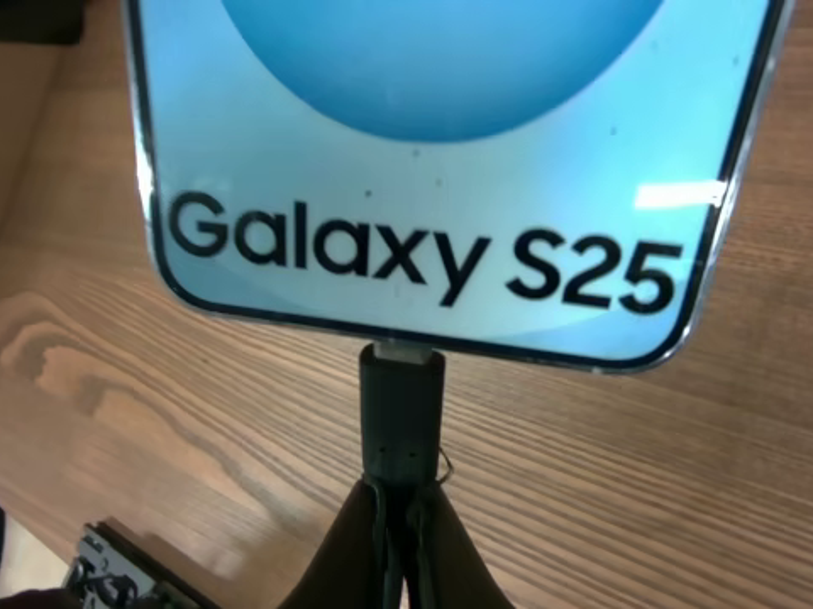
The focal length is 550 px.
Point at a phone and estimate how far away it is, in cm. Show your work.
Position in the image: (441, 170)
Edge pixels: (139, 186), (737, 186)
Apparent size = 737 - 139 = 598 px
Physical size: about 6.7 cm
Distance from the camera = focal length * physical size / apparent size = 550 * 6.7 / 598 = 6.2 cm
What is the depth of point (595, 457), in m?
0.339
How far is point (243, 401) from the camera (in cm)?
48.3
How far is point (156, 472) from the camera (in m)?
0.516
